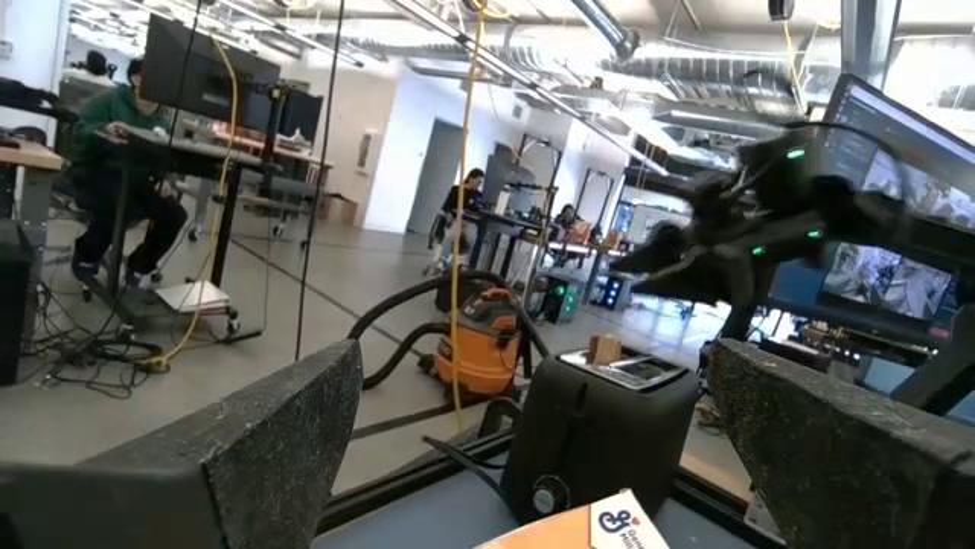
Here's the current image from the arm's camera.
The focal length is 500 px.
(1) What move in the plane perpendicular to the gripper's axis makes the tool tip face the box at [607, 525] head-on?
1. left by 5.2 cm, up by 16.0 cm 2. left by 5.2 cm, down by 16.0 cm 3. right by 5.2 cm, up by 16.0 cm 4. right by 5.2 cm, down by 16.0 cm
Solution: 4. right by 5.2 cm, down by 16.0 cm
(2) How far should the end effector advance along its axis to be level with the box at [607, 525]?
1. 5.0 cm 2. 23.0 cm 3. 49.3 cm 4. 10.8 cm
Solution: 4. 10.8 cm
